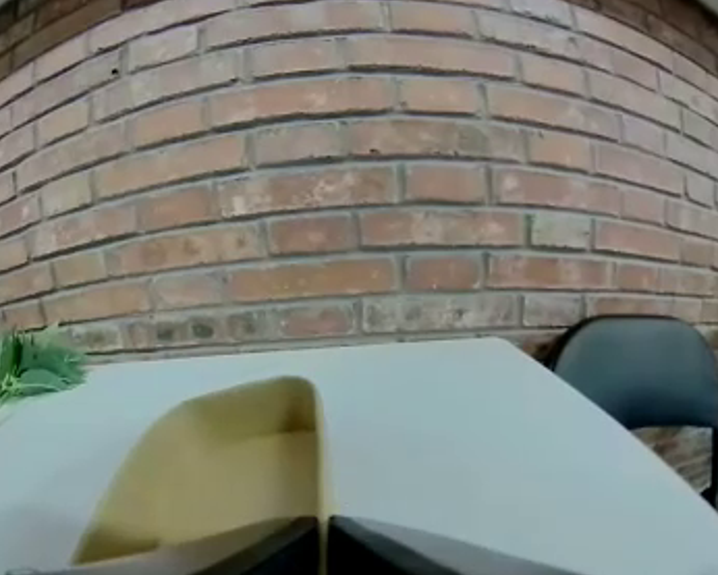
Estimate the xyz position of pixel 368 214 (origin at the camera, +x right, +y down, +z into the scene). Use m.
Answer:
(0.012, -0.093, 0.409)

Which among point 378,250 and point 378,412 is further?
point 378,250

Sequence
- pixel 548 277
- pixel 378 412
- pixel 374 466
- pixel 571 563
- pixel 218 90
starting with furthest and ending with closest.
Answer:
pixel 548 277 > pixel 218 90 > pixel 378 412 > pixel 374 466 > pixel 571 563

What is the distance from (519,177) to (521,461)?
1.200ft

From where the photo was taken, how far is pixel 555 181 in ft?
1.380

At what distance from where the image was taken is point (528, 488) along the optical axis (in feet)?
0.556

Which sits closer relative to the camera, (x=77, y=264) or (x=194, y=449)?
(x=194, y=449)

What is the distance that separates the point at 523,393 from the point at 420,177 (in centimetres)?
28.3

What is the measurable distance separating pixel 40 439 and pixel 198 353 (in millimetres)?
239

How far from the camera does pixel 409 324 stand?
0.438 metres

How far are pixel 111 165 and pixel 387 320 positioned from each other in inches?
17.62

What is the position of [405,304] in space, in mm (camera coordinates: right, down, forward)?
(64, 22, 432)

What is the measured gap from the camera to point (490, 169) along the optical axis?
41.2cm

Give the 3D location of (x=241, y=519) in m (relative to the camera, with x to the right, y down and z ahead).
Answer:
(-0.060, 0.119, 0.126)

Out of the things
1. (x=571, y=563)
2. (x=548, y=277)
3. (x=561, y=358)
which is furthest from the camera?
(x=548, y=277)

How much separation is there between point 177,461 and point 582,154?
1.947ft

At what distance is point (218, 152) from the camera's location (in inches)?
14.94

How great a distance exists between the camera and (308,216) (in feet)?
1.322

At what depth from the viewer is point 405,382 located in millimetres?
326

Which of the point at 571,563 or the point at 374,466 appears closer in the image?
the point at 571,563

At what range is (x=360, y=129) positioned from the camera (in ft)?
1.284

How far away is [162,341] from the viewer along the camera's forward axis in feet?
1.346

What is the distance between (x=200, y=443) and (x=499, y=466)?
208 mm
